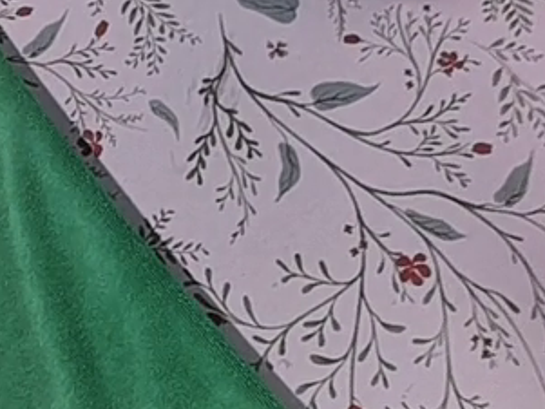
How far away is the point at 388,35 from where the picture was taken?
11.78 inches

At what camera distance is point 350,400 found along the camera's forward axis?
261 mm

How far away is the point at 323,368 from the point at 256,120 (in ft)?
0.388

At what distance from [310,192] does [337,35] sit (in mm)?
83

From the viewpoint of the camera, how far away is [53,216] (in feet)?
0.907

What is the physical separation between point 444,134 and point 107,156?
6.38 inches

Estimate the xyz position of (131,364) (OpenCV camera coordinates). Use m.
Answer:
(-0.063, 0.070, 0.261)

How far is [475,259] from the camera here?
0.273 metres

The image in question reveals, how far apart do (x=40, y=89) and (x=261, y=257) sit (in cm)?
14.1

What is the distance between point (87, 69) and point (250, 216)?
113mm

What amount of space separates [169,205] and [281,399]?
10.1 centimetres

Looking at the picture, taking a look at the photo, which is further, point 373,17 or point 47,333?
point 373,17

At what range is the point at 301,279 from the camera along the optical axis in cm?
27.4

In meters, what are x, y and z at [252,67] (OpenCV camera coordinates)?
(-0.010, -0.066, 0.297)

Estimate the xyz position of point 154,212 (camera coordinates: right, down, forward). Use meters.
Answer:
(-0.054, 0.004, 0.282)

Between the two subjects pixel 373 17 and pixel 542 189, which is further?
pixel 373 17

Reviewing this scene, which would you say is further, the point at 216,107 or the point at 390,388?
the point at 216,107

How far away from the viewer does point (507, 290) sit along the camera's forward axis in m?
0.269

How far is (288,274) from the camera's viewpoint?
27.4 centimetres

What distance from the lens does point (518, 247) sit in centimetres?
27.4

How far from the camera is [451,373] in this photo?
0.860 ft
